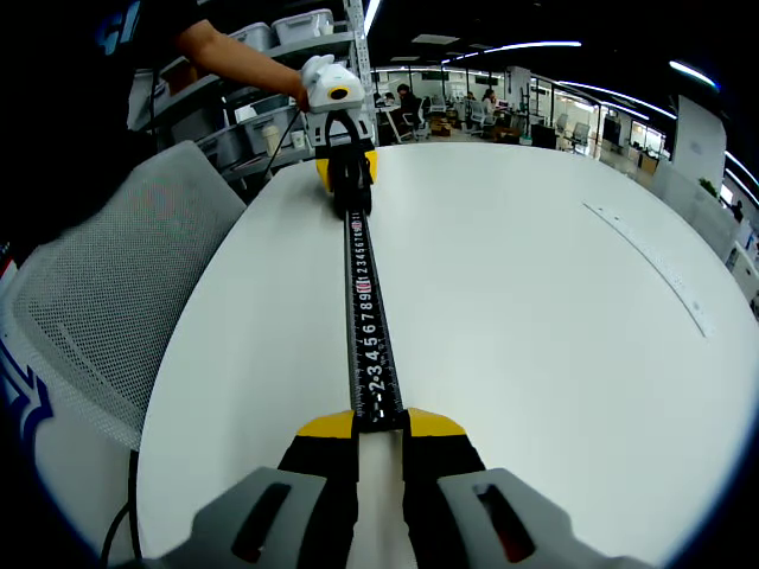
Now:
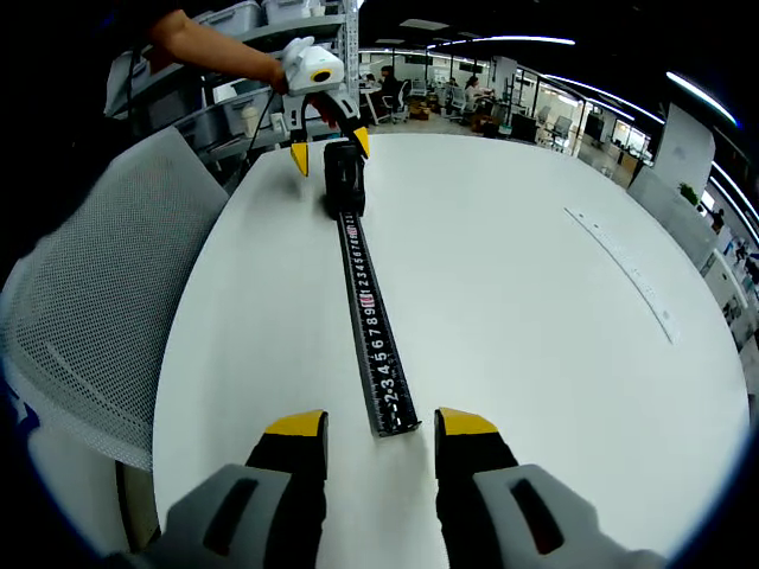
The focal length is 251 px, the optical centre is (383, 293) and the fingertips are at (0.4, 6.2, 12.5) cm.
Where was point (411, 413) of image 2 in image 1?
[397, 404]
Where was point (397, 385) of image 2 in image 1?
[385, 373]
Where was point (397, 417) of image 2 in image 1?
[381, 409]
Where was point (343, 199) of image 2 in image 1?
[349, 198]
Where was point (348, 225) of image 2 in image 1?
[353, 221]
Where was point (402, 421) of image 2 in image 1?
[386, 413]
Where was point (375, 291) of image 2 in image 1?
[373, 276]
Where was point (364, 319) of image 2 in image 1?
[358, 304]
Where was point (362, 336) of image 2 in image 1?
[352, 320]
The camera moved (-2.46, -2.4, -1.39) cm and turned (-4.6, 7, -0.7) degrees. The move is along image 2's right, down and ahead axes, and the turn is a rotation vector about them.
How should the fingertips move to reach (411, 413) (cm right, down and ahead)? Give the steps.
In image 1: (397, 404)
Lens distortion: small
With the camera's turn undone = (397, 404) rotated by (4.6, -7, 0.7) degrees = (365, 381)
Disparity in x = 365 - 411 = -46 px
Pixels from centre = 365 - 383 = -18 px
Depth = (focal length * move right - pixels from centre * move ahead) / disparity = (251 * (-2.46) - (-18) * (-1.39)) / (-46) = (-617.46 - 25.02) / (-46) = -642.48 / (-46) = 14.0 cm
Right of the camera: about 1.7 cm
Down from the camera: about 7.3 cm
From the fingertips = (right, down, depth) - fingertips = (1.7, 7.3, 14.0) - (0.4, 6.2, 12.5) = (1.3, 1.1, 1.5) cm
Is that point where the fingertips would close? maybe
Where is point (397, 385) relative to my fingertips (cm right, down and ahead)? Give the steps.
In image 1: (385, 373)
Lens distortion: small
With the camera's turn undone = (385, 373) rotated by (4.6, -7, 0.7) degrees = (354, 352)
Disparity in x = 354 - 397 = -43 px
Pixels from centre = 354 - 383 = -29 px
Depth = (focal length * move right - pixels from centre * move ahead) / disparity = (251 * (-2.46) - (-29) * (-1.39)) / (-43) = (-617.46 - 40.31) / (-43) = -657.77 / (-43) = 15.3 cm
Right of the camera: about 0.9 cm
Down from the camera: about 5.9 cm
From the fingertips = (right, down, depth) - fingertips = (0.9, 5.9, 15.3) - (0.4, 6.2, 12.5) = (0.5, -0.3, 2.8) cm
Is that point where the fingertips would close? no
